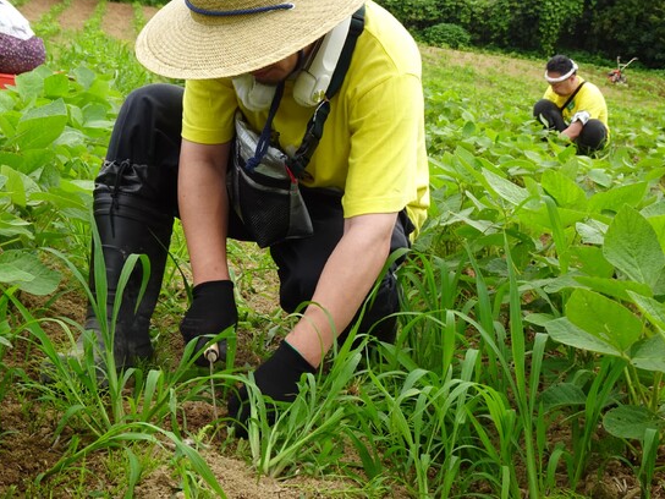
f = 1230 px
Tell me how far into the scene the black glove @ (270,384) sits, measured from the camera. The depth is 195cm.
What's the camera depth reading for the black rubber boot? Its depth is about 223cm.
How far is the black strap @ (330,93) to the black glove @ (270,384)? Looks like 50cm.
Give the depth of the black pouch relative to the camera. It's 220cm away.
